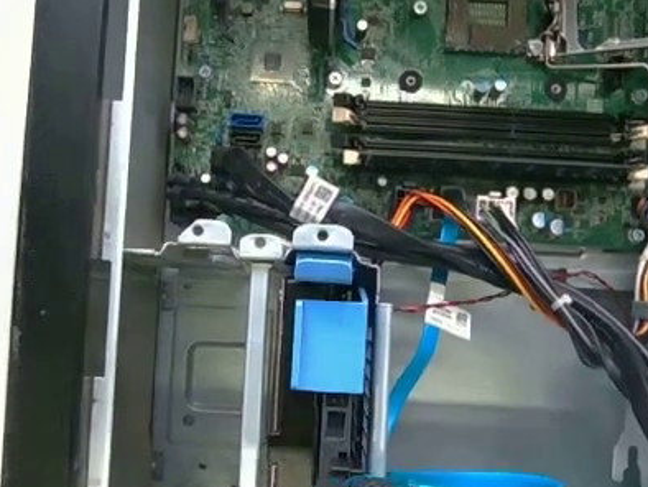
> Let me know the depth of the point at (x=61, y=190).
about 17.2 cm
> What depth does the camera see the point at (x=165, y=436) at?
about 33.4 cm
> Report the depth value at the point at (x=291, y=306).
about 19.3 cm
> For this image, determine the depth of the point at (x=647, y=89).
about 33.8 cm
